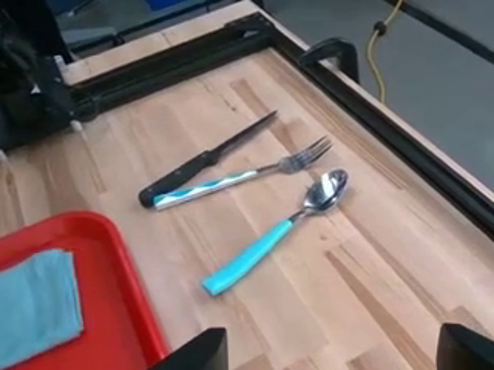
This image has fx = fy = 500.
the teal handle at x=238, y=267 side relative to gripper (left/right) ... Left
gripper tip distance to the teal-handled utensil at x=324, y=191 ... 426 mm
forward distance from the gripper tips along the gripper's axis to the teal handle at x=238, y=267 ... 346 mm
